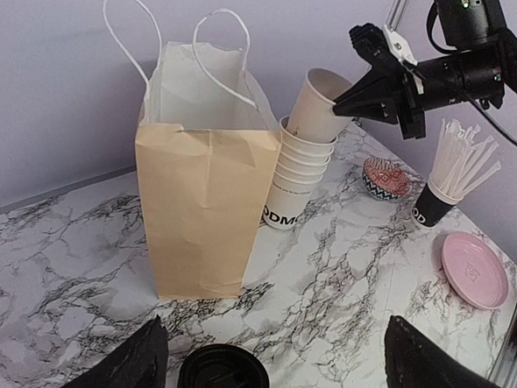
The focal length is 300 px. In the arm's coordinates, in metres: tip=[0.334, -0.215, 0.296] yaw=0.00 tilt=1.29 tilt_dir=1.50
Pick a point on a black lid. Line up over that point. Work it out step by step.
Black lid: pixel (216, 365)
Going straight down, the gripper lands: below the image
Error right in the image ≈ -0.010 m
Error up in the image ≈ 0.041 m
Image right, in the arm's axes = (cos(yaw), sin(yaw)) = (cos(0.00), sin(0.00)) = (1.000, 0.000)
Image up, in the arm's axes = (-sin(yaw), cos(yaw)) = (0.000, 1.000)
Move = error right * image right + error up * image up = -0.010 * (1.000, 0.000) + 0.041 * (0.000, 1.000) = (-0.010, 0.041) m
Goal = tip + move = (0.334, -0.215) + (-0.010, 0.041) = (0.324, -0.174) m
Distance to move = sqrt((-0.010)^2 + 0.041^2) = 0.042 m
Lined up before moving (within 0.02 m)? 0.042 >= 0.02, so no
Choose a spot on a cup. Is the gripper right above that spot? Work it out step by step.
Cup: pixel (313, 121)
Going straight down, the gripper lands: below the image
Error right in the image ≈ 0.069 m
Error up in the image ≈ 0.296 m
Image right, in the arm's axes = (cos(yaw), sin(yaw)) = (cos(0.00), sin(0.00)) = (1.000, 0.000)
Image up, in the arm's axes = (-sin(yaw), cos(yaw)) = (0.000, 1.000)
Move = error right * image right + error up * image up = 0.069 * (1.000, 0.000) + 0.296 * (0.000, 1.000) = (0.069, 0.296) m
Goal = tip + move = (0.334, -0.215) + (0.069, 0.296) = (0.403, 0.081) m
Distance to move = sqrt(0.069^2 + 0.296^2) = 0.304 m
Lined up (within 0.02 m)? 0.304 >= 0.02, so no
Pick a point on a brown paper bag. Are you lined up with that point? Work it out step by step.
Brown paper bag: pixel (208, 147)
Going straight down, the gripper lands: below the image
Error right in the image ≈ -0.043 m
Error up in the image ≈ 0.145 m
Image right, in the arm's axes = (cos(yaw), sin(yaw)) = (cos(0.00), sin(0.00)) = (1.000, 0.000)
Image up, in the arm's axes = (-sin(yaw), cos(yaw)) = (0.000, 1.000)
Move = error right * image right + error up * image up = -0.043 * (1.000, 0.000) + 0.145 * (0.000, 1.000) = (-0.043, 0.145) m
Goal = tip + move = (0.334, -0.215) + (-0.043, 0.145) = (0.291, -0.070) m
Distance to move = sqrt((-0.043)^2 + 0.145^2) = 0.151 m
Lined up (within 0.02 m)? 0.151 >= 0.02, so no
